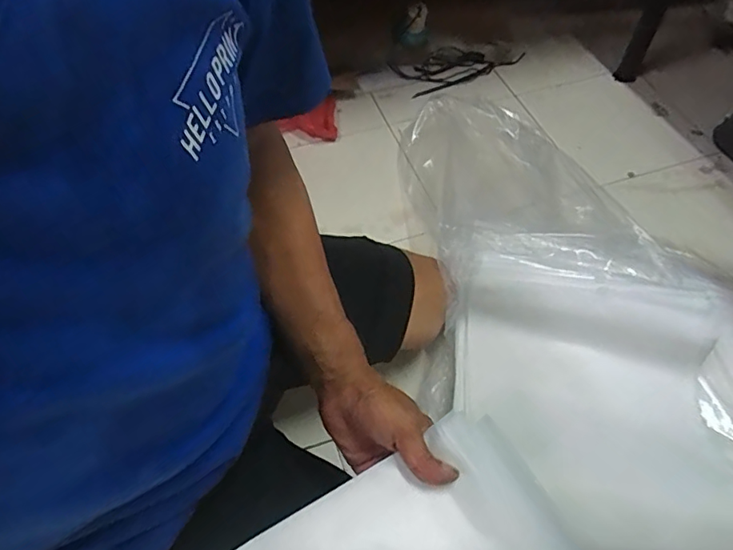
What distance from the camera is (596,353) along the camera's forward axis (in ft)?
2.316

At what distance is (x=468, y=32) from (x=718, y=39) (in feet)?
1.752

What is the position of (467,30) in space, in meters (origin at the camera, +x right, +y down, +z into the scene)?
(0.220, -0.531, 1.139)

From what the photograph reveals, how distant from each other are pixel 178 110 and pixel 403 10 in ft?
3.387

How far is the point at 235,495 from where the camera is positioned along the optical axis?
0.474 metres

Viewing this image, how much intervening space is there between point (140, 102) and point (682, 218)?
97.1 centimetres

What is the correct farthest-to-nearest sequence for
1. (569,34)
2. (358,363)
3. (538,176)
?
(569,34), (538,176), (358,363)

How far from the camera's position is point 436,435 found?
42.4 centimetres

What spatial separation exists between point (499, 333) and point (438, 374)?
0.339 ft

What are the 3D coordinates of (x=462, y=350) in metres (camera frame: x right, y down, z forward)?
(0.136, 0.106, 0.740)

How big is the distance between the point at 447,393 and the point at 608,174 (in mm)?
631

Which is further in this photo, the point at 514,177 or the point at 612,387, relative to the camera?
the point at 514,177

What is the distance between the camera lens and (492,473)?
16.17 inches

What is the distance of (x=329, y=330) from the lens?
44.2 centimetres

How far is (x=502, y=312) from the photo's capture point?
0.741 metres

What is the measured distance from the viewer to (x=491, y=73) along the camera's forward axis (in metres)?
1.170

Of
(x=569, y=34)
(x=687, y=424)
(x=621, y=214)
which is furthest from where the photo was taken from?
(x=569, y=34)

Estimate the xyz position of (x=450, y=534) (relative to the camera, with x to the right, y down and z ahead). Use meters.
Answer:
(0.064, 0.198, 0.400)

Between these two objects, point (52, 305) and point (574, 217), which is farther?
point (574, 217)

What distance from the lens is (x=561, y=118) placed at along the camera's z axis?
3.998 feet

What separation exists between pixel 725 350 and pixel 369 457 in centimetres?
55.7

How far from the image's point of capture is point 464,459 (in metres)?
0.416

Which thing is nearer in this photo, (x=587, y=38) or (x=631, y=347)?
(x=631, y=347)
